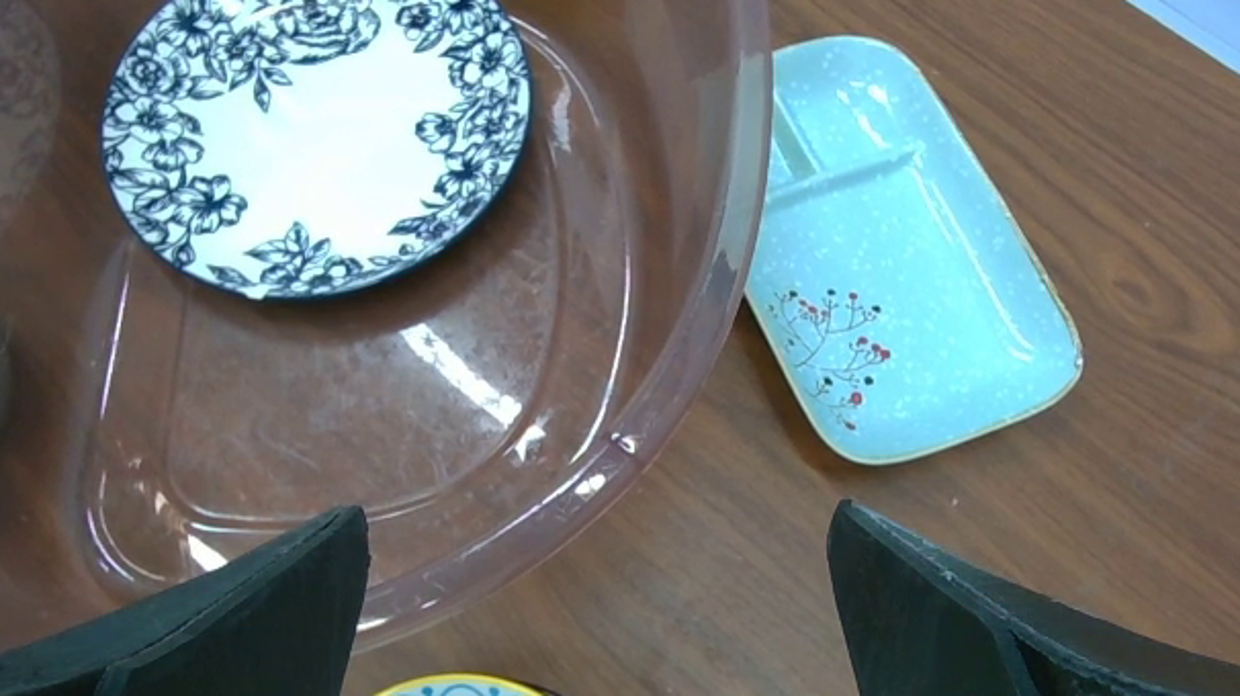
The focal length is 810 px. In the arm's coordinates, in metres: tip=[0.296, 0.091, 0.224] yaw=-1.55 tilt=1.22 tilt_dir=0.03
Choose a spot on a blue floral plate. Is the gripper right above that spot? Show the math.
Blue floral plate: at (316, 117)
Spot straight below the gripper: (603, 633)
Gap right in the image ≈ -0.151 m
Gap up in the image ≈ 0.257 m
Image right, in the arm's axes = (cos(yaw), sin(yaw)) = (cos(-1.55), sin(-1.55)) = (0.021, -1.000)
Image up, in the arm's axes = (-sin(yaw), cos(yaw)) = (1.000, 0.021)
Move = gap right × image right + gap up × image up = -0.151 × (0.021, -1.000) + 0.257 × (1.000, 0.021) = (0.254, 0.156) m
New position = tip + move = (0.296, 0.091) + (0.254, 0.156) = (0.550, 0.247) m
Distance to move = √(0.254² + 0.156²) = 0.298 m
Lined up (within 0.02 m)? 0.298 ≥ 0.02, so no
